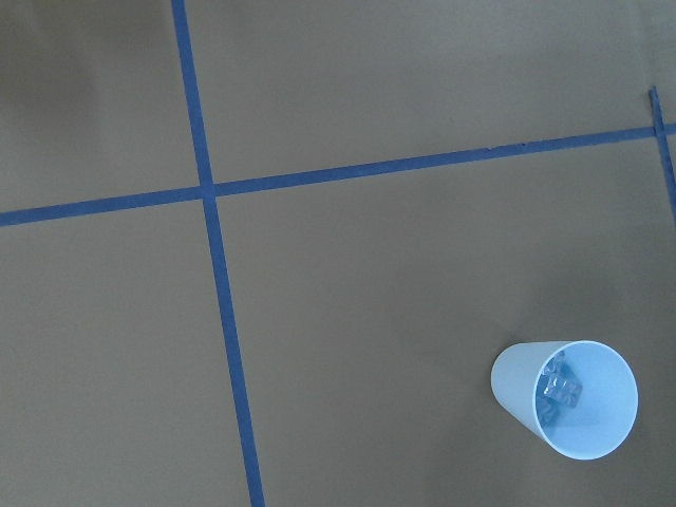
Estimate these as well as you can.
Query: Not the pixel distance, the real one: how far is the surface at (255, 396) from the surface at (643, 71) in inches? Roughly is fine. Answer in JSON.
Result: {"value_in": 17}
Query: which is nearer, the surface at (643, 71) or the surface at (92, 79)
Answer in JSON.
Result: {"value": "surface at (92, 79)"}
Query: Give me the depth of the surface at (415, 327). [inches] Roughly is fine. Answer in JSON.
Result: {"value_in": 16}
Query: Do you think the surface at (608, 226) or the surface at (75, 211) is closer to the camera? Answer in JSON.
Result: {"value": "surface at (75, 211)"}
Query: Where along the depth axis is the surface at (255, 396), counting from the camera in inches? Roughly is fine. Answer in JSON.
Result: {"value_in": 15}
